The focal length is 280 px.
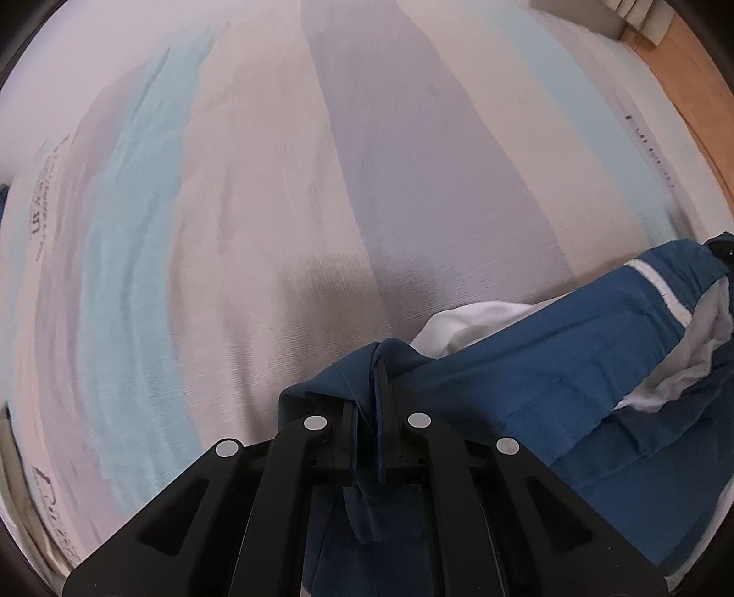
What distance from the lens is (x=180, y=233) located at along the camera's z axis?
0.17 metres

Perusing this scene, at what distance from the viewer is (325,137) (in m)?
0.18

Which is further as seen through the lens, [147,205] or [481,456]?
[147,205]

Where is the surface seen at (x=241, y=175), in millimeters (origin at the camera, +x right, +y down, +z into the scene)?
(-89, -93, 179)

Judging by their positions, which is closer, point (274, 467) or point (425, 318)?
point (274, 467)

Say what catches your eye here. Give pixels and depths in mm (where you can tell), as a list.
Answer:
- blue garment (527,367)
- bed (275,206): 171 mm

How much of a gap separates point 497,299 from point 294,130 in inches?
7.44

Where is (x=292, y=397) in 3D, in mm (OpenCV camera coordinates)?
(-28, 37, 105)

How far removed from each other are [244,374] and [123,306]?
122 millimetres

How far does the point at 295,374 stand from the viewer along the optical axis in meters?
0.15

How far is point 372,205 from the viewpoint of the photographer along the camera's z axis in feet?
0.56

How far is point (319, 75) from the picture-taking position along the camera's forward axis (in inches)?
7.91

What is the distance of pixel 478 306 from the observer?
148 millimetres

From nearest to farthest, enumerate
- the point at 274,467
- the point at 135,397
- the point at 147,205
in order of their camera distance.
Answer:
the point at 274,467, the point at 135,397, the point at 147,205

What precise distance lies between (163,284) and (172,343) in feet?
0.14

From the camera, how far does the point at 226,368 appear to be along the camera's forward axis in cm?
14.7

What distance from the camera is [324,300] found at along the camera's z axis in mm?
156

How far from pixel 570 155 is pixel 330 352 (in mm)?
265
